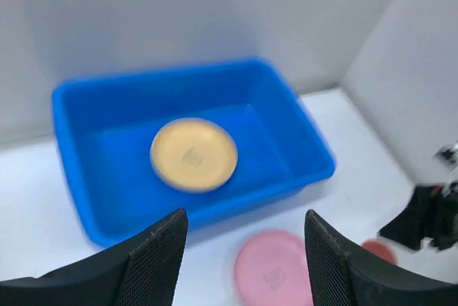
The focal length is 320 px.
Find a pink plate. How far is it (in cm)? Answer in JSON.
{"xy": [269, 269], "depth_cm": 65.5}
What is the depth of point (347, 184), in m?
0.82
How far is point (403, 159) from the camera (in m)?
0.93
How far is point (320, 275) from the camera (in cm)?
10.8
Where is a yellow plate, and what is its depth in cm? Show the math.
Pixel: (193, 153)
Opposite edges: (153, 141), (234, 168)
Size in the image = √((234 − 153)² + (168 − 141)²) = 85 px
Actual size ≈ 18.7 cm
Distance from the camera = focal length × actual size ÷ size in the image = 320 × 18.7 ÷ 85 = 70.4 cm
